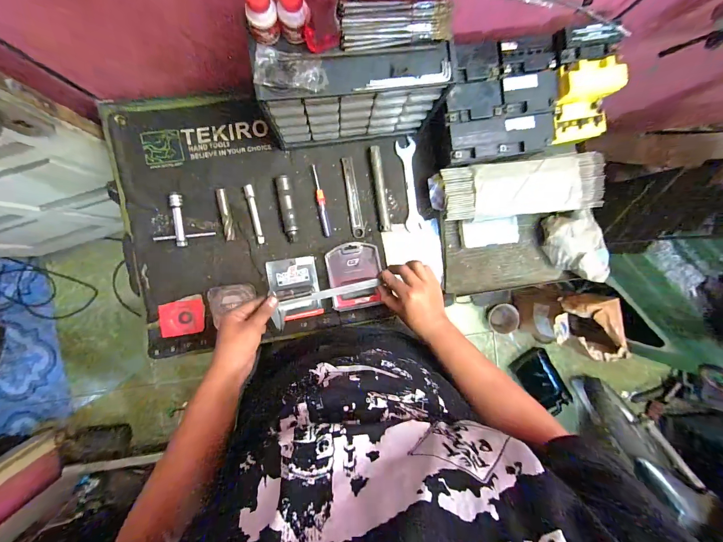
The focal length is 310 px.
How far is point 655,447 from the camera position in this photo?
1233 millimetres

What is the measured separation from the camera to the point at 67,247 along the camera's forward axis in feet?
3.897

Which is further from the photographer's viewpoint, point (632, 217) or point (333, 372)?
point (632, 217)

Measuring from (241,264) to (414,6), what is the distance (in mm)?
529

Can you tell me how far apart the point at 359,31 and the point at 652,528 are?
167.6cm

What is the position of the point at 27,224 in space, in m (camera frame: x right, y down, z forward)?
(-1.045, -0.147, 0.965)

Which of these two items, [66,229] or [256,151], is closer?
[256,151]

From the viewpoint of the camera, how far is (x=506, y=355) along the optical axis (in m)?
1.478

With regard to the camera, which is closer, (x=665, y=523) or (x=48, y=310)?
(x=665, y=523)

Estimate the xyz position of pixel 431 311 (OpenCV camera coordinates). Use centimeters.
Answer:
(11.7, 6.7, 51.5)

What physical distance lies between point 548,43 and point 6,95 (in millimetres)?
900

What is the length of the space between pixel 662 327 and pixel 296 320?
127.9 cm

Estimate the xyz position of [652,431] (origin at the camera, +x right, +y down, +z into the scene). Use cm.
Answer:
(116.4, 64.4, 123.6)

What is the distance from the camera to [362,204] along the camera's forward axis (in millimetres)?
667

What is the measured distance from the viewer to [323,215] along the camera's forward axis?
2.135ft

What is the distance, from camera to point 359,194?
0.666 metres

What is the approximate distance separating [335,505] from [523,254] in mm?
648

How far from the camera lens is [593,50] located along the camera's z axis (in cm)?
57.2

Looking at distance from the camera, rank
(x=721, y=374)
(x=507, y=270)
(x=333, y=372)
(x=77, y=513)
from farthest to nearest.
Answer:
(x=77, y=513), (x=721, y=374), (x=507, y=270), (x=333, y=372)

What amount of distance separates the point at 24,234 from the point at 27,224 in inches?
2.95

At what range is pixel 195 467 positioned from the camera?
1.245 feet

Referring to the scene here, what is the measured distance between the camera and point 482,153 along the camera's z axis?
591mm

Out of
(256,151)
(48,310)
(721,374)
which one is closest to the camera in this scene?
(256,151)
